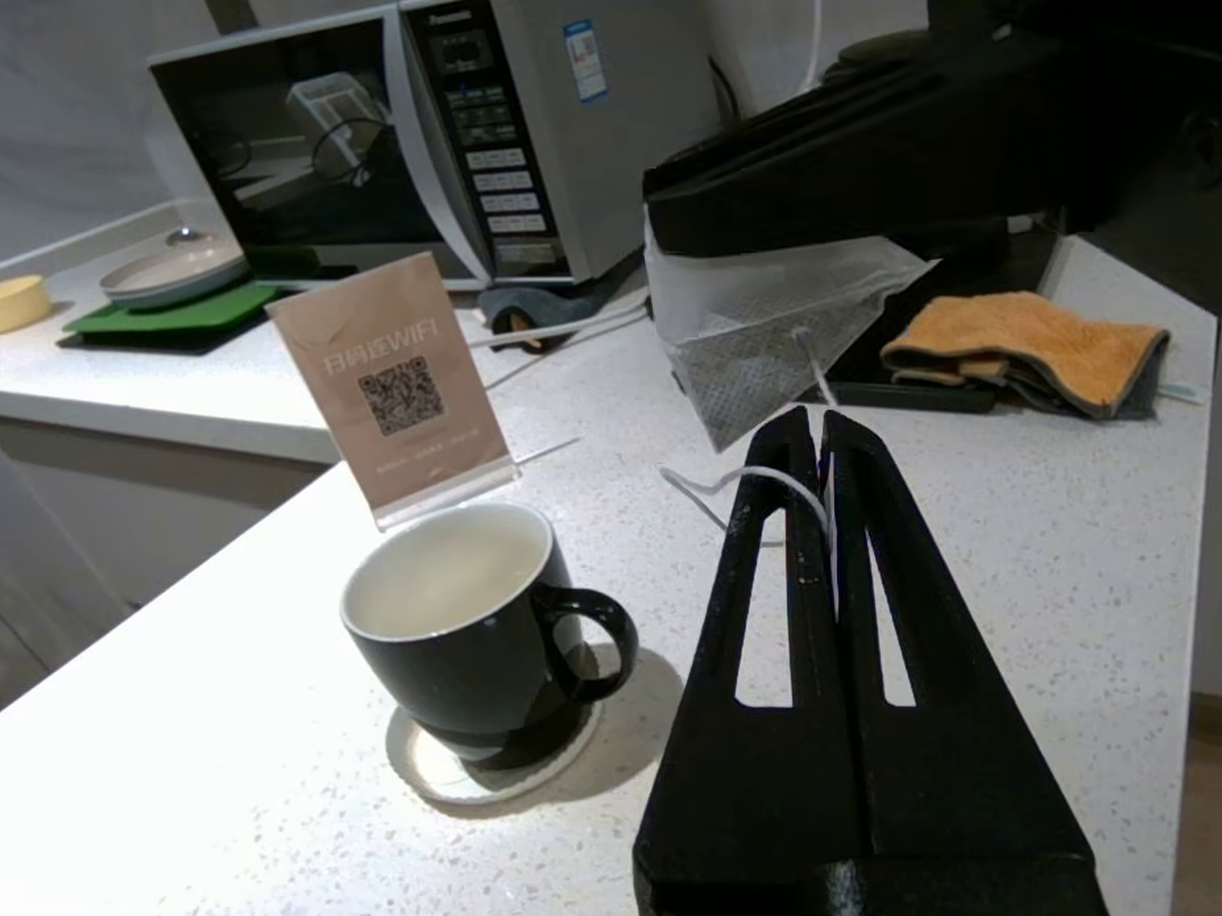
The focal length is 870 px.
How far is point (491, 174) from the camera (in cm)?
77.4
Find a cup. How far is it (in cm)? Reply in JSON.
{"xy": [485, 544], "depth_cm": 39.4}
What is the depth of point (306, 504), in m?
0.63
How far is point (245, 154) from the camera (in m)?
0.90
